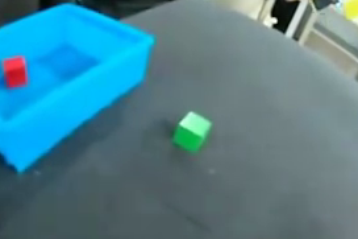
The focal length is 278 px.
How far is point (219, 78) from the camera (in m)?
0.442
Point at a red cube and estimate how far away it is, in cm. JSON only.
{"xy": [16, 72], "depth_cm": 31.4}
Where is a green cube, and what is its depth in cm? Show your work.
Position in the image: (192, 131)
Endpoints: (182, 148), (201, 116)
Size in pixels = sqrt((201 - 182)**2 + (148 - 116)**2) = 37 px
Physical size ~ 4.3 cm
Distance = focal length * physical size / size in pixels = 278 * 4.3 / 37 = 32.3 cm
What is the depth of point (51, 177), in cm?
26.2
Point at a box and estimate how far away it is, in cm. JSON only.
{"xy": [55, 116], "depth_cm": 26.0}
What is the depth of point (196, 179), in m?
0.298
